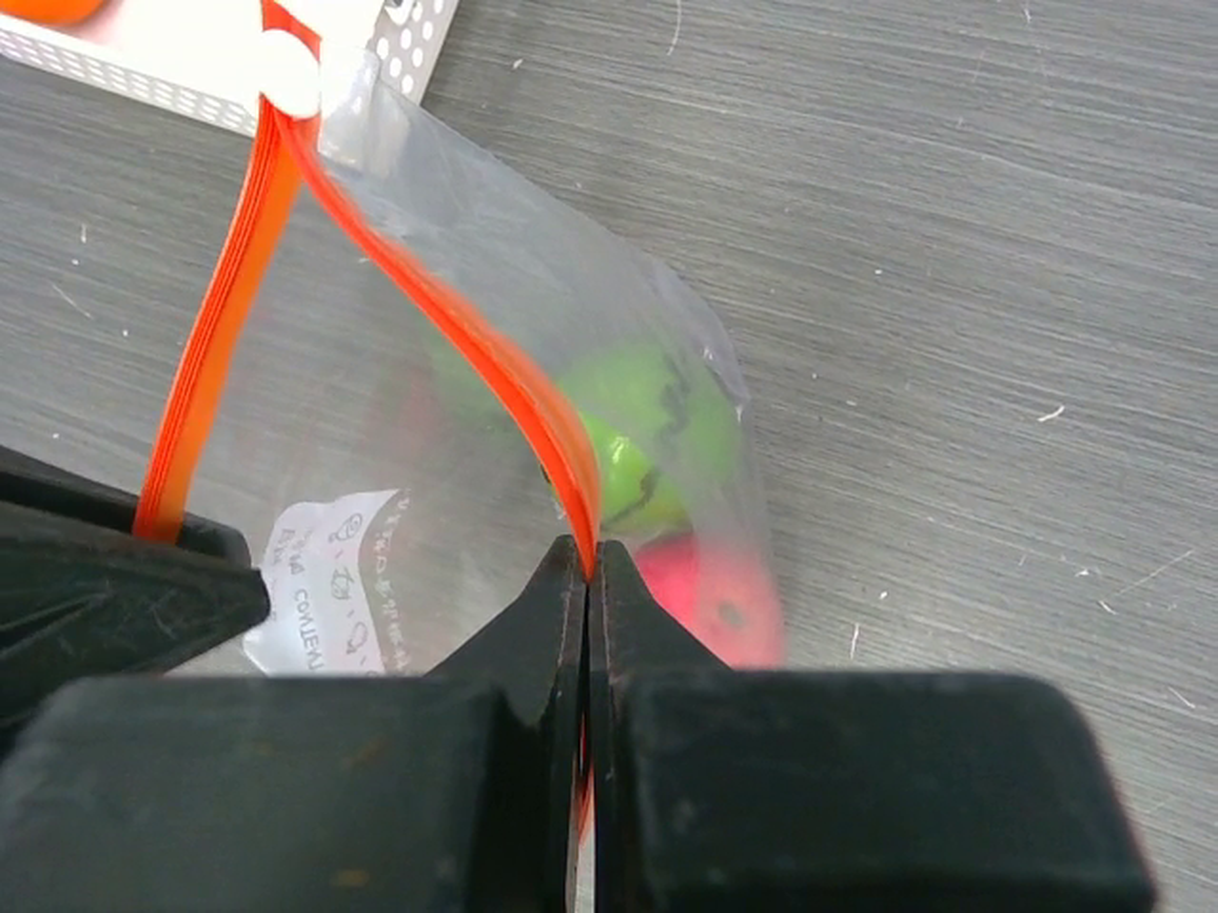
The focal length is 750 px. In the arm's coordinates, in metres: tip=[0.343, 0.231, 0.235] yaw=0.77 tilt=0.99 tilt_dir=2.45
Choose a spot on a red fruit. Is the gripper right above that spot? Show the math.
Red fruit: pixel (712, 588)
Spot straight below the gripper: (668, 549)
Error right in the image ≈ 0.020 m
Error up in the image ≈ -0.018 m
Image right, in the arm's axes = (cos(yaw), sin(yaw)) = (cos(0.77), sin(0.77)) = (0.718, 0.696)
Image up, in the arm's axes = (-sin(yaw), cos(yaw)) = (-0.696, 0.718)
Move = error right · image right + error up · image up = 0.020 · (0.718, 0.696) + (-0.018) · (-0.696, 0.718) = (0.027, 0.001) m
New position = tip + move = (0.343, 0.231) + (0.027, 0.001) = (0.370, 0.232) m
Length of the move = √(0.027² + 0.001²) = 0.027 m
Lined up (within 0.02 m)? 0.027 ≥ 0.02, so no
